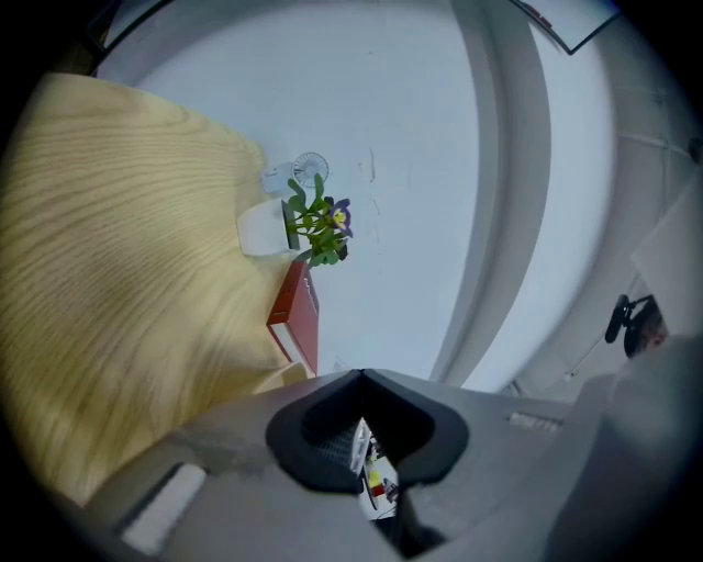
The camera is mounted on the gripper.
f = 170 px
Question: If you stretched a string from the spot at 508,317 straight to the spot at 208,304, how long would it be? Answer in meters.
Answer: 0.848

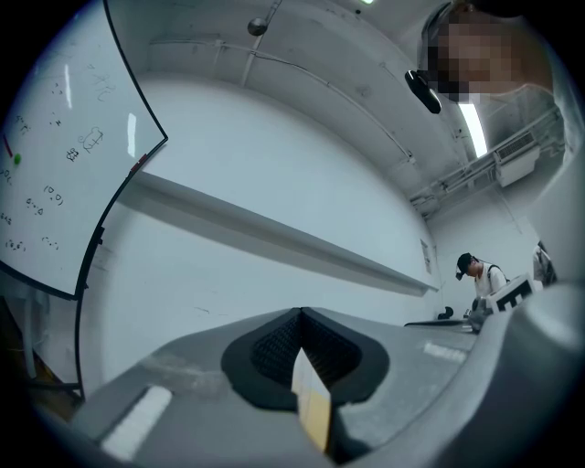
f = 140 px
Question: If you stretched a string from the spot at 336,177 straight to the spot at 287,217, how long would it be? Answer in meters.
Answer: 0.640

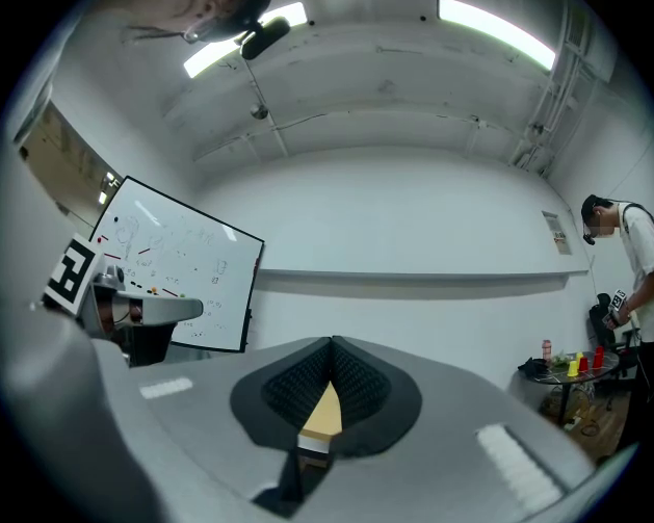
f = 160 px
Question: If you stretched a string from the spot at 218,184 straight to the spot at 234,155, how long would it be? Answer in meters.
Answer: 0.508

